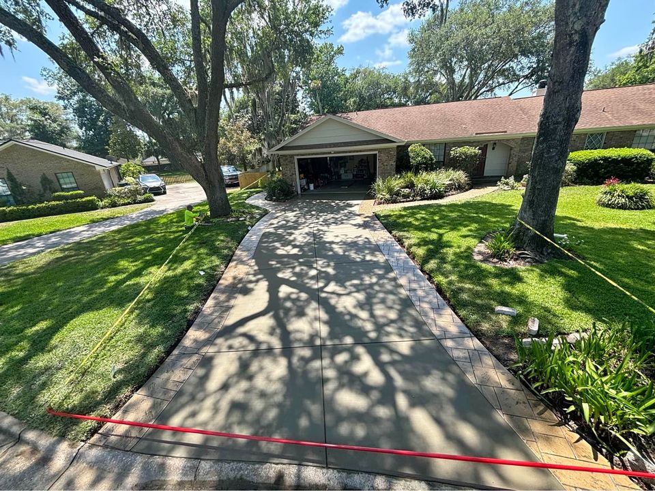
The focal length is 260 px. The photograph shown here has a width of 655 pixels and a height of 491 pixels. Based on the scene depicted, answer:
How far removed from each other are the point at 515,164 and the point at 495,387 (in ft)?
51.2

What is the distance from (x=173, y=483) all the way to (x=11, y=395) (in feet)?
8.39

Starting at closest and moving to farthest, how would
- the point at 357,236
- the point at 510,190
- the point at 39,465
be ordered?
1. the point at 39,465
2. the point at 357,236
3. the point at 510,190

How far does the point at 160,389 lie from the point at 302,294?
7.94 feet

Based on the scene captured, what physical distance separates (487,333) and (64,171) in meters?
25.5

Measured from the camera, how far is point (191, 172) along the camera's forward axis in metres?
9.55

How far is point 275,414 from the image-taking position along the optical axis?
2.66 metres

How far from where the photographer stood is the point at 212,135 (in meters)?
9.33

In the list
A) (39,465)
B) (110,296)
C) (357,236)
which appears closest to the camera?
(39,465)

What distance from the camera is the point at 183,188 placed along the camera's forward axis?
24.6 m

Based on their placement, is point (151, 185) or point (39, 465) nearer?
point (39, 465)

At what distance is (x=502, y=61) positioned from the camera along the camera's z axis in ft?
80.7

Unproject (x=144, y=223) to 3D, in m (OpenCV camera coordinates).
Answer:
(-8.18, -0.99, 11.61)

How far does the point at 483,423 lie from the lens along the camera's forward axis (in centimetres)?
245

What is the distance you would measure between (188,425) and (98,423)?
967 mm

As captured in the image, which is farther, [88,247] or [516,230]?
[88,247]

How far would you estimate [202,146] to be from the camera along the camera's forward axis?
9516 mm

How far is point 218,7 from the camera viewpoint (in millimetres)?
7707

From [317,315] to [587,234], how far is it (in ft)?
22.5

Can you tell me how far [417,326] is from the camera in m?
3.75

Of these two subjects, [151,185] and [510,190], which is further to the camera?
[151,185]

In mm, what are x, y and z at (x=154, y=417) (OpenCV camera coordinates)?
(-1807, 1800, 2717)

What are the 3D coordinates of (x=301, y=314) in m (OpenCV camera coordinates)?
(-0.43, 1.12, 4.23)
